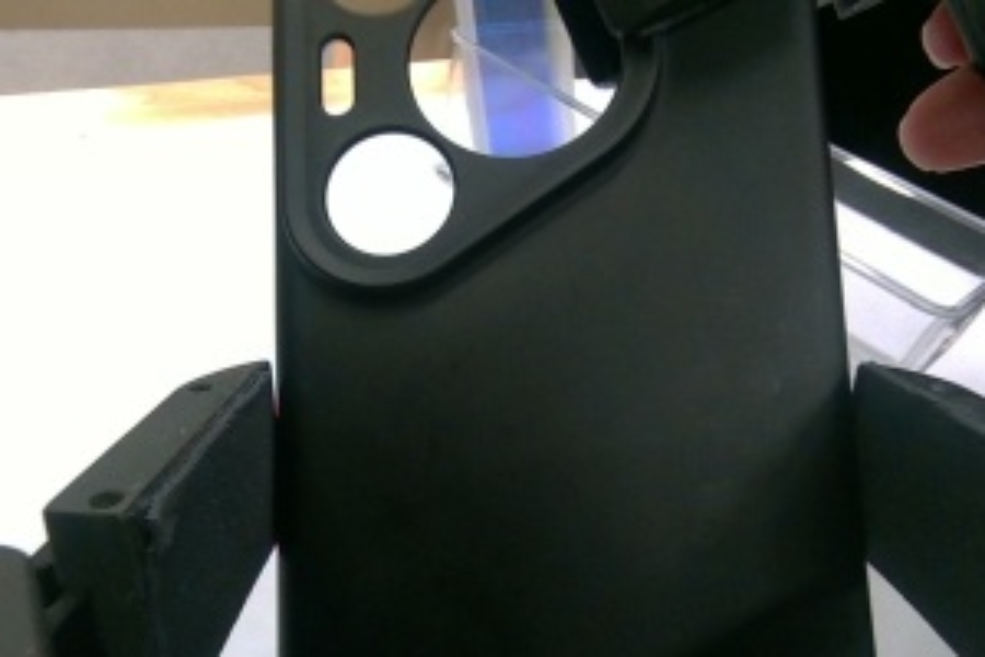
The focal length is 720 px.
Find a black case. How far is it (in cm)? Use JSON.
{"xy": [576, 589], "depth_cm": 9.1}
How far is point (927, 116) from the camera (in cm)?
12.5
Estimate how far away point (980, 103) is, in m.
0.121
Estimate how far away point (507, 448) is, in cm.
9.3
